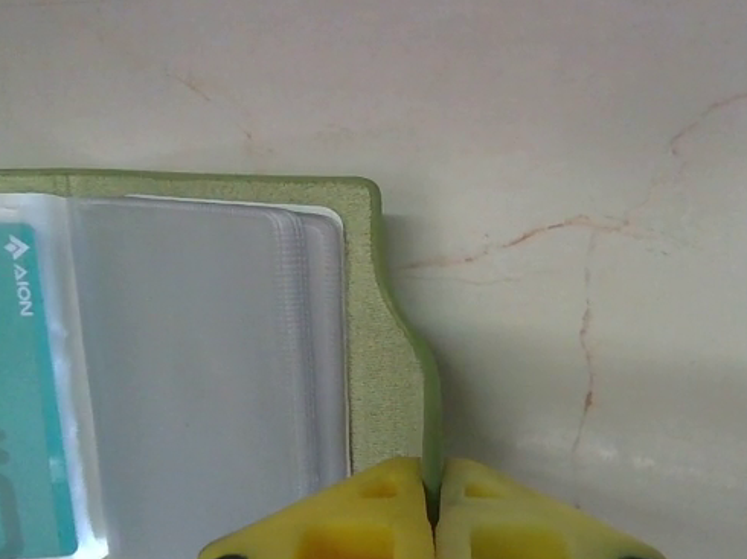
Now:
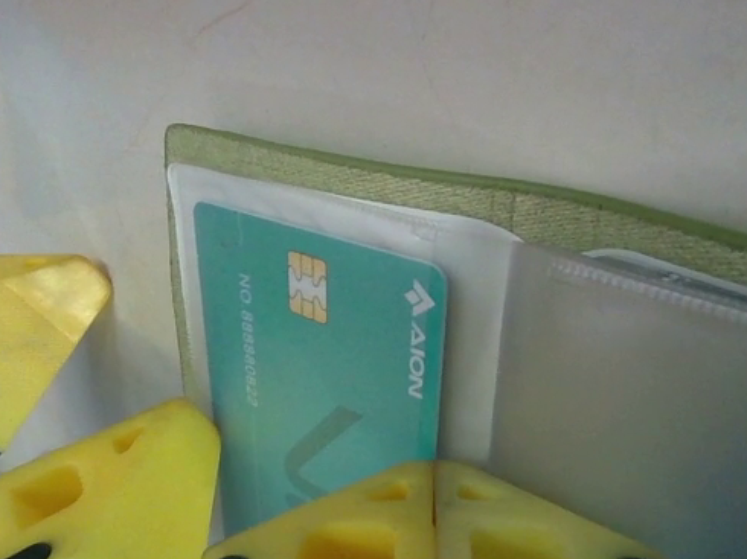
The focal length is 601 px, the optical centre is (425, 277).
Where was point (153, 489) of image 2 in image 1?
out of view
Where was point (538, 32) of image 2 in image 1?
[56, 82]
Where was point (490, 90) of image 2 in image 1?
[39, 116]
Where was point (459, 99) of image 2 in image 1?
[24, 123]
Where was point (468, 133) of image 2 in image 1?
[33, 142]
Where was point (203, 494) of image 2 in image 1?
out of view
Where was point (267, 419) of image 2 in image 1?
out of view
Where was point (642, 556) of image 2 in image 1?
on the gripper
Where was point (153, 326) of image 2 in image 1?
out of view
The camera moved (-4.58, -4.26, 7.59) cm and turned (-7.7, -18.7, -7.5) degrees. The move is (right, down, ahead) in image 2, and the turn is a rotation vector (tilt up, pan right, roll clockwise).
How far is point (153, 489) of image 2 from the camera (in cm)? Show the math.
Same point in image 1: out of view, so can't triangulate
Depth by eye ~ 10.2 cm
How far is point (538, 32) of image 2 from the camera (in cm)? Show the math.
Same point in image 1: (56, 82)
Lens distortion: small
Corrected for the turn = (56, 82) rotated by (7.7, 18.7, 7.5) degrees = (306, -13)
Shift in x = 306 - 538 = -232 px
Pixels from centre = 306 - 425 = -119 px
Depth = (focal length * move right - pixels from centre * move ahead) / shift = (601 * (-4.58) - (-119) * 7.59) / (-232) = (-2752.58 - (-903.21)) / (-232) = -1849.37 / (-232) = 8.0 cm
